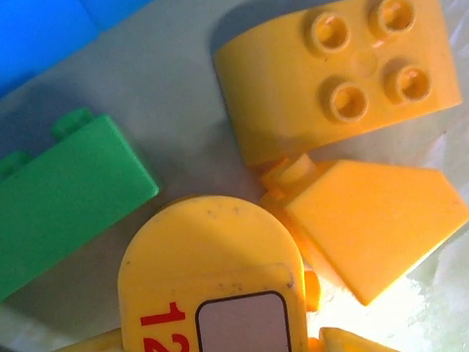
In image terms, the vertical direction the curved yellow brick at column 339, row 69 must move to reach the green brick at column 18, row 235 is down.
The green brick at column 18, row 235 is out of line with the gripper, and to fix that it must be moved in the image to the right.
Compared with the green brick at column 18, row 235, the curved yellow brick at column 339, row 69 sits to the right in the photo.
